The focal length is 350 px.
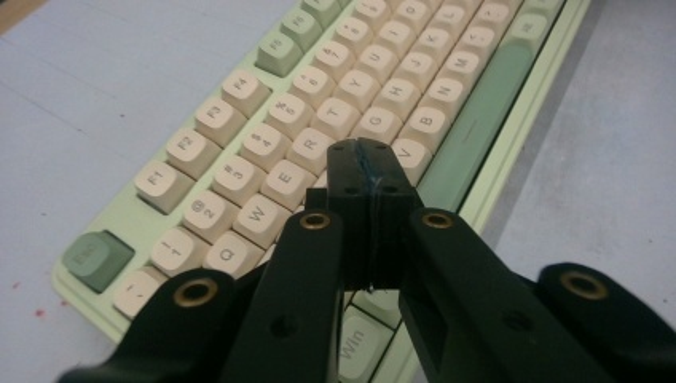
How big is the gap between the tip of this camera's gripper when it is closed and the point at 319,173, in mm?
41

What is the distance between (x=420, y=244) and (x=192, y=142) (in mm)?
116

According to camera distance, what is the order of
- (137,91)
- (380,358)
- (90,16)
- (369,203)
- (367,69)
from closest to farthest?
(369,203) < (380,358) < (367,69) < (137,91) < (90,16)

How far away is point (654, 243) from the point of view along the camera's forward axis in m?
0.140

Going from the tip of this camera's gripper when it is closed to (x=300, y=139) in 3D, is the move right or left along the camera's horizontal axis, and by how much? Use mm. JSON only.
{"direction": "left", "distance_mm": 21}

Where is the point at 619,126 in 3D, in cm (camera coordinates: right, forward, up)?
(13.6, 16.6, 3.2)

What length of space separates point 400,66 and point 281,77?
2.32 inches

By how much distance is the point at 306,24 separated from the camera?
0.176 m

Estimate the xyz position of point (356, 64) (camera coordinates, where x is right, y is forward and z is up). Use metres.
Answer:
(0.009, 0.168, 0.062)

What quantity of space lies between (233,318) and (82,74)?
0.882 ft

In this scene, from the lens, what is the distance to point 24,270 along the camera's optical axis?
17.5cm

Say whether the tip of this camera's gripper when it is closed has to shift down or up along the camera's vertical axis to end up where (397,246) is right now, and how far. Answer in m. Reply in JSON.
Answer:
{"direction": "down", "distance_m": 0.018}

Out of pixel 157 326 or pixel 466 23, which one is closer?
pixel 157 326

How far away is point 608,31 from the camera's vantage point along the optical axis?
194 mm

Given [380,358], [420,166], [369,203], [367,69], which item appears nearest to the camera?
[369,203]

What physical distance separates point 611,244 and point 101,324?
0.204 meters

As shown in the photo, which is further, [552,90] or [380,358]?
[552,90]

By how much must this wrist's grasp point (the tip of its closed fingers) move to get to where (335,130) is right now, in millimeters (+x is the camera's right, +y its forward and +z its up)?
(-6, 44, 22)

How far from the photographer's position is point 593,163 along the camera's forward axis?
0.522ft

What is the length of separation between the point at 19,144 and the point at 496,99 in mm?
281

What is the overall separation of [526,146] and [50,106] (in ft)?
0.975

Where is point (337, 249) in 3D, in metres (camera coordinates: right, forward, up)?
(0.000, 0.068, -0.011)

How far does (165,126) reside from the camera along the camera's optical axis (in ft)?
0.687

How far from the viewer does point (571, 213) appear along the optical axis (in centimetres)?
15.0

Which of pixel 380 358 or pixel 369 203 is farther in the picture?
pixel 380 358

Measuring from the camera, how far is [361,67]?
0.167 metres

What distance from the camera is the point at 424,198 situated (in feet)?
0.438
